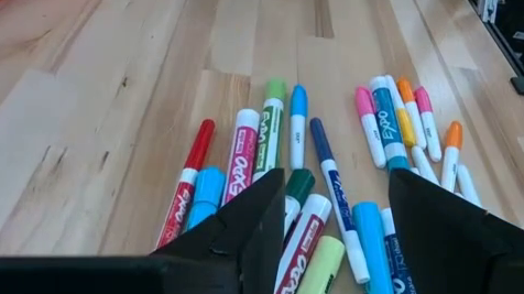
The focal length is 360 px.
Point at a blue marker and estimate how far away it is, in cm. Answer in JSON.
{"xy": [329, 169], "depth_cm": 26.2}
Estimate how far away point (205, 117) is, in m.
0.286
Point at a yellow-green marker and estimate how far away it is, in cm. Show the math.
Position in the image: (321, 270)
Endpoints: (304, 275), (331, 286)
Size in pixels = sqrt((331 - 304)**2 + (286 - 275)**2) = 29 px
True size ~ 1.7 cm
Depth = focal length * true size / size in pixels = 360 * 1.7 / 29 = 21.1 cm
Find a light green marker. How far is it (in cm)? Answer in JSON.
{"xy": [273, 110], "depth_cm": 28.2}
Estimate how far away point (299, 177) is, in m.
0.248
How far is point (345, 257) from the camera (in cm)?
23.3
